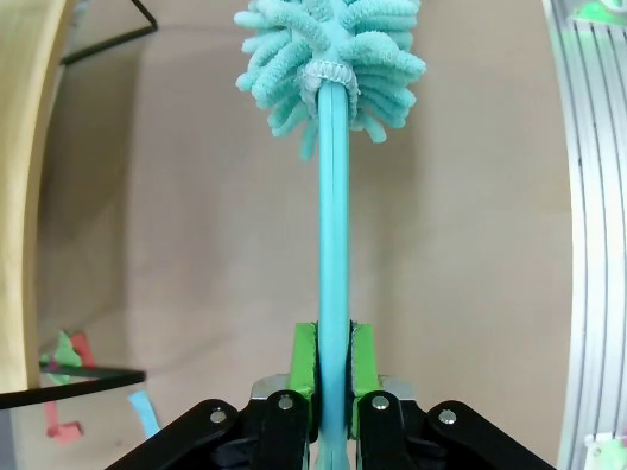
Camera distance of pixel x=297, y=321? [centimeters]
About 37.5 centimeters.
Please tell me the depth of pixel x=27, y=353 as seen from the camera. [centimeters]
About 24.8 centimeters.
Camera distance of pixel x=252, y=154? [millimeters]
About 410 millimeters.
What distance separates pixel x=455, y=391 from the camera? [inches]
About 13.3 inches.
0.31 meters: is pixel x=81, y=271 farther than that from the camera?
Yep.
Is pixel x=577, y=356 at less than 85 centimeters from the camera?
Yep.
